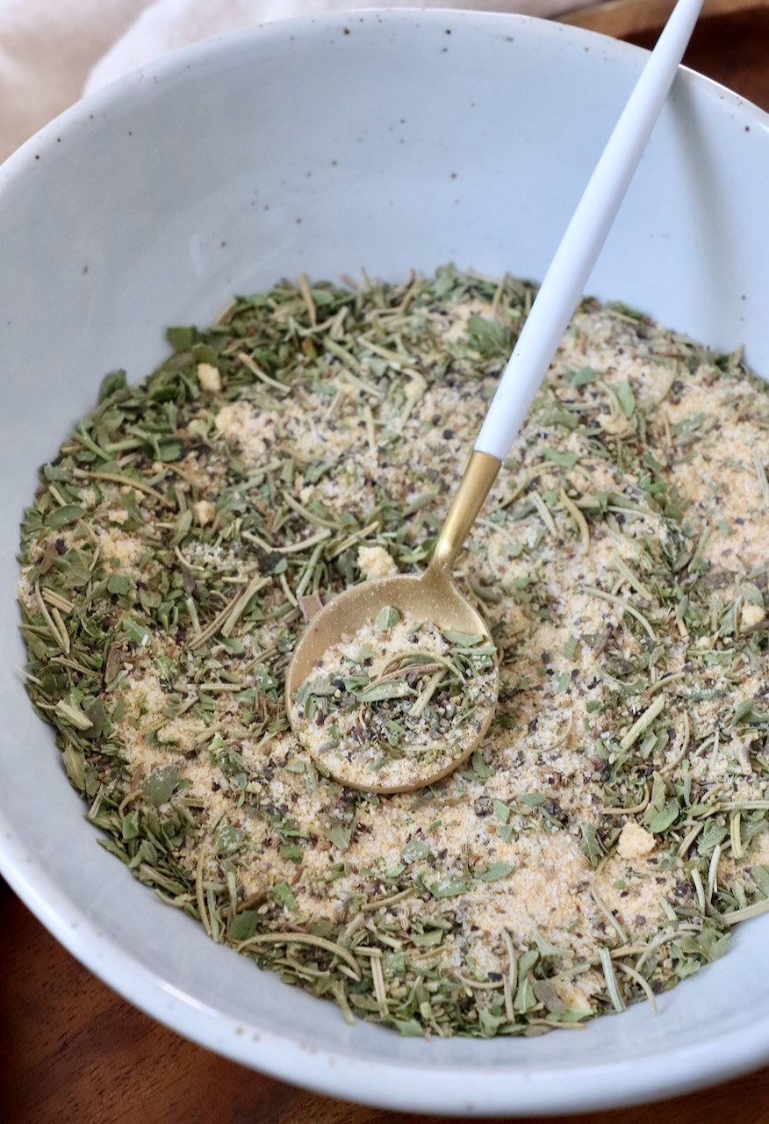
1. depth from camera for the spoon bowl located at (362,614)
(Unit: inches) Digits only.
9
2. Under 10 inches from the camera, the gold spoon neck located at (464,508)?
Yes
3. Depth to the spot at pixel (403,631), please. (Unit: inches) Digits only.
8
4. How far are the seasoning in spoon located at (396,702) and the gold spoon neck located at (464,508) from each other (inches)? Digits only.
1
5. How far from the camera would you say the seasoning in spoon located at (396,702) is (inches)? Digits only.
8
6. Depth of the spot at pixel (223,421) from the viewer (inches)? Digits only.
9
7. The spot at pixel (369,222) is less than 20 inches from camera, true?
Yes
8. What's the depth of the spot at pixel (168,661) in this frame (inches)? Digits only.
8
